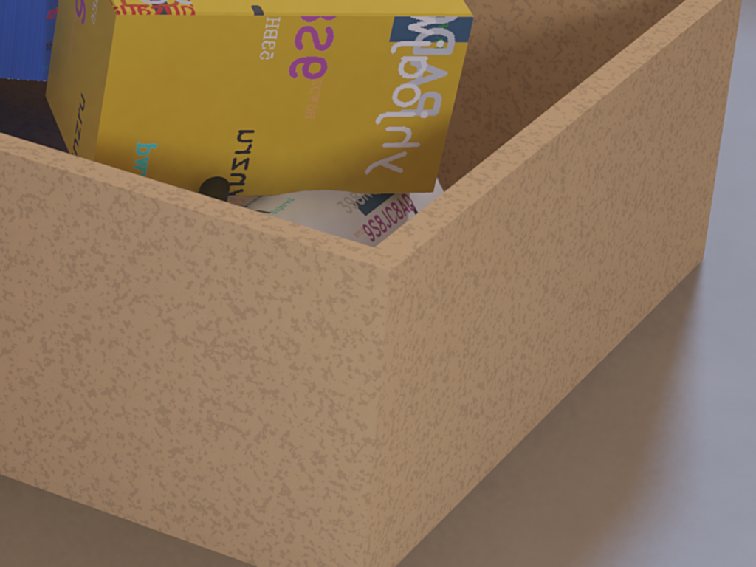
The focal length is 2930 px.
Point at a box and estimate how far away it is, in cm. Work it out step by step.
Location: (260, 90)
Opposite edges: (46, 98), (455, 98)
Size in the image = 455 - 46 = 409 px
Physical size ≈ 14.9 cm
Distance = focal length × physical size / size in the image = 2930 × 14.9 / 409 = 106.7 cm
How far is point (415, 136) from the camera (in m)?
1.048
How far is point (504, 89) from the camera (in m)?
1.182
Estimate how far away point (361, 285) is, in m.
0.892
